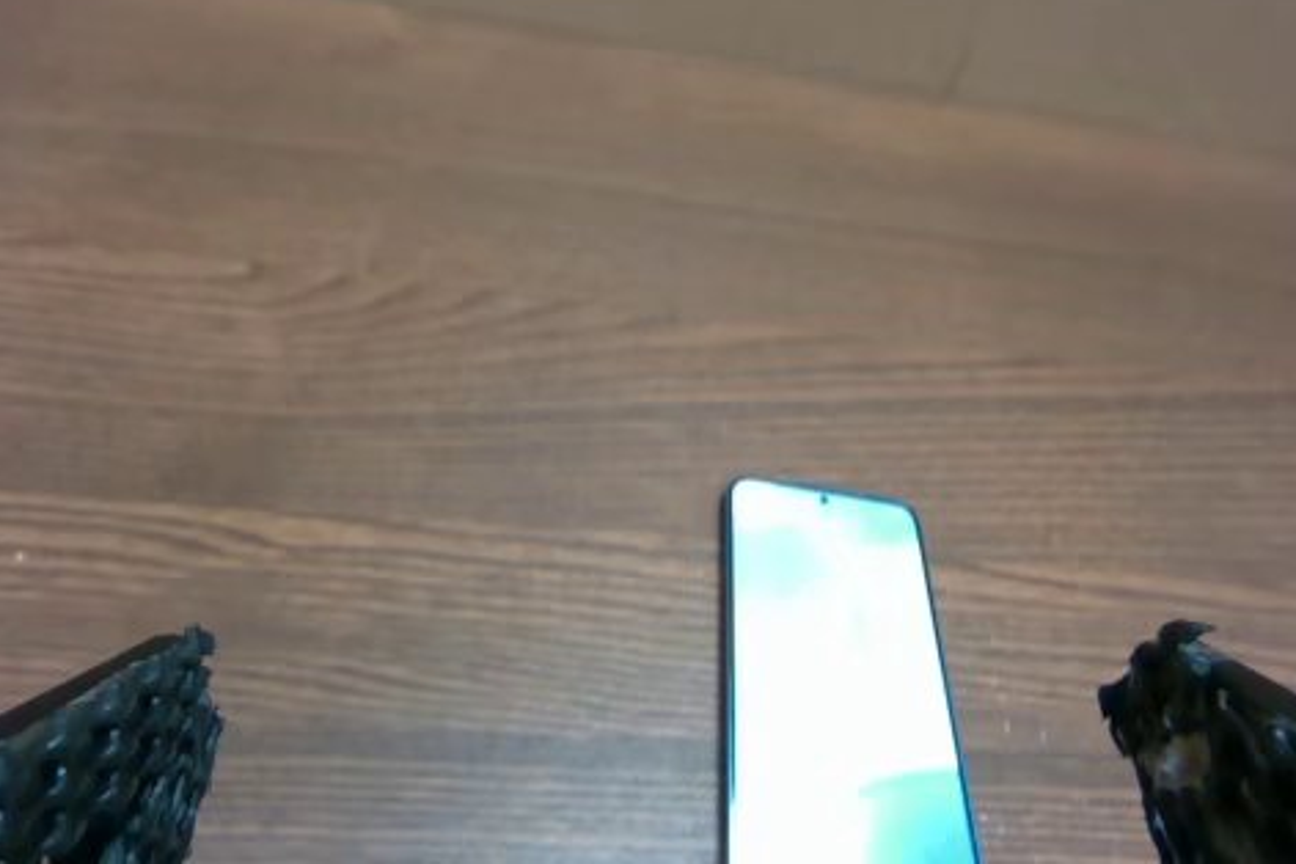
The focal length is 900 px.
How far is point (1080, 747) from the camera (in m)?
0.299
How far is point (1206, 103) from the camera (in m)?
0.631
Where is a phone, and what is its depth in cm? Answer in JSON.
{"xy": [843, 755], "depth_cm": 27.2}
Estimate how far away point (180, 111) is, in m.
0.437
